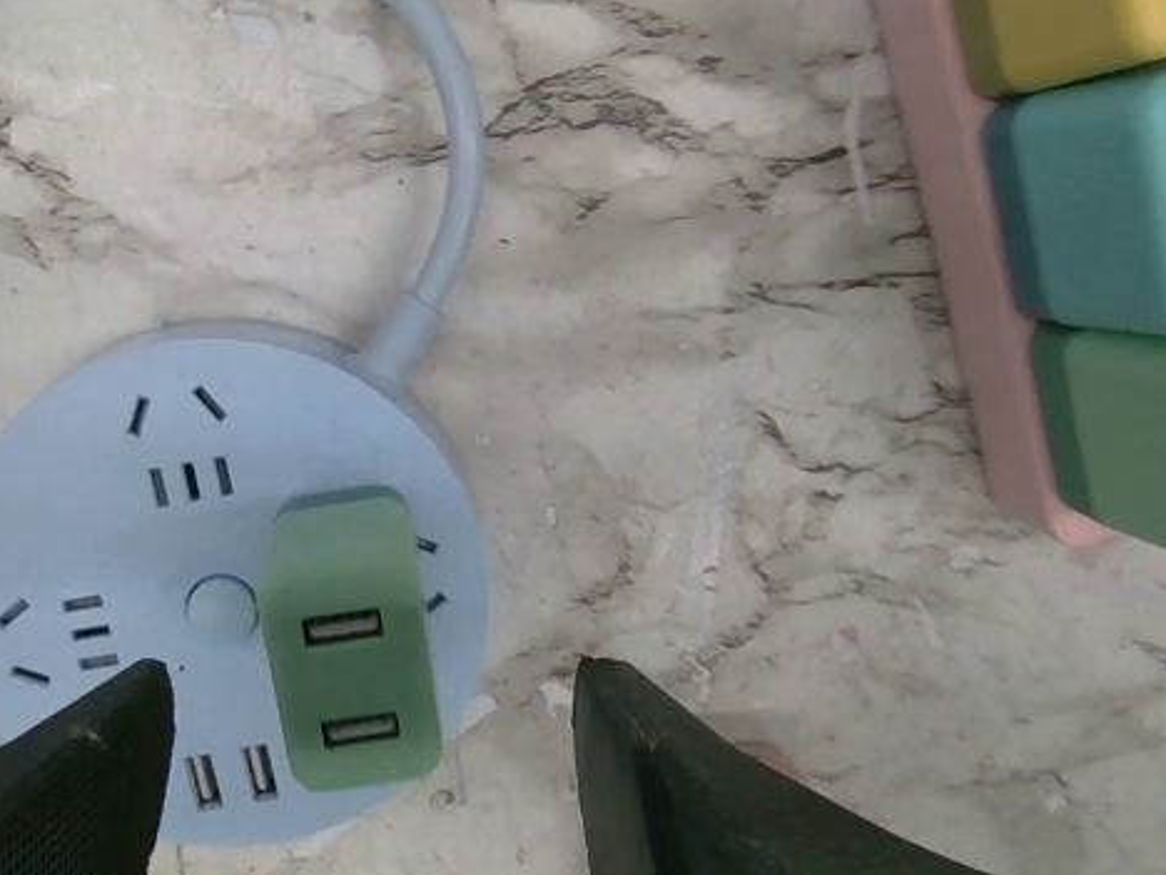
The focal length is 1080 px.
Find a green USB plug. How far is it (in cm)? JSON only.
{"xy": [347, 634], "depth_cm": 17.1}
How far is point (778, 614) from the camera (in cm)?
25.4
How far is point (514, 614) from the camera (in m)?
0.250
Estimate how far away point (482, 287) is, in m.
0.228
